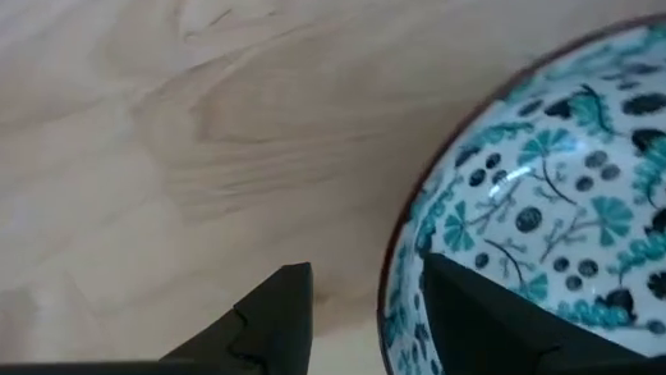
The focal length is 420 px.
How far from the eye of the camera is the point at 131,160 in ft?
0.439

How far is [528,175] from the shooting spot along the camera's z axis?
140 millimetres

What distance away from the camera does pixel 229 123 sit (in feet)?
0.439

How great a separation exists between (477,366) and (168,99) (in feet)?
0.372

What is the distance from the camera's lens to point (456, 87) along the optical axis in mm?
137

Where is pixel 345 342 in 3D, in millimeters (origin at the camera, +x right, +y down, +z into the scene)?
(5, 60, 160)

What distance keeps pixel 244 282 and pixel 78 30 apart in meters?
0.096

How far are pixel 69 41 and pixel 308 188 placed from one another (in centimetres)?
8.6

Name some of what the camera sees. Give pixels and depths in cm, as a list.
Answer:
- patterned bowl (589, 205): 14.3 cm

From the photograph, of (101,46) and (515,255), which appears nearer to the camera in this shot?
(101,46)

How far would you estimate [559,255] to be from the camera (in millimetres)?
147

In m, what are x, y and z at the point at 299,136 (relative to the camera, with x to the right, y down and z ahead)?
(-0.011, -0.017, 0.137)

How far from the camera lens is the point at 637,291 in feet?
0.477

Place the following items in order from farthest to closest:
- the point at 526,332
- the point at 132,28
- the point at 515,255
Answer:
the point at 515,255
the point at 132,28
the point at 526,332

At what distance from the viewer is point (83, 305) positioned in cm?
14.5

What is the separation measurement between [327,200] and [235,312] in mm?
75

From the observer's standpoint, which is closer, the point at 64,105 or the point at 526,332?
the point at 526,332

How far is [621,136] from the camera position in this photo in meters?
0.135
